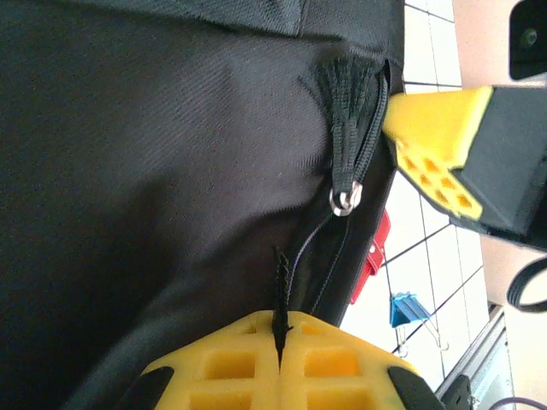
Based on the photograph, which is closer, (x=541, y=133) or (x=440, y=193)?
(x=541, y=133)

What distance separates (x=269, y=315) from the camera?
3.45 inches

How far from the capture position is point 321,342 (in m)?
0.07

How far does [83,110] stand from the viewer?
0.343 ft

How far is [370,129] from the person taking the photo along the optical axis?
0.14m

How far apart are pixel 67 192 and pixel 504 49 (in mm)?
681

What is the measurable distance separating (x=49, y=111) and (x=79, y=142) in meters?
0.01

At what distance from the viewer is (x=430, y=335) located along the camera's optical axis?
43.8 centimetres

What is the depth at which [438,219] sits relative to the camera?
0.47 metres

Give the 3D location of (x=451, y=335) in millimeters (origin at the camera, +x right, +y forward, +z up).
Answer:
(259, 482, -185)

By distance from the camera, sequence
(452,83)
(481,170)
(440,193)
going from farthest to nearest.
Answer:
(452,83) > (440,193) > (481,170)

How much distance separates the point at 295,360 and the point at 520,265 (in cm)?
68.2

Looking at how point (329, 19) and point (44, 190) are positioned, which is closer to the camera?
point (44, 190)

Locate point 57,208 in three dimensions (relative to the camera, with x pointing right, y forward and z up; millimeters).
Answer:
(-64, 100, -1)

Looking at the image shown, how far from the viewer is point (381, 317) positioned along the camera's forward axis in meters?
0.36

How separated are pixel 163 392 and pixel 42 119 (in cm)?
8.7

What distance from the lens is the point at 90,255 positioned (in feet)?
0.34

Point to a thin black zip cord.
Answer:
[279,282]
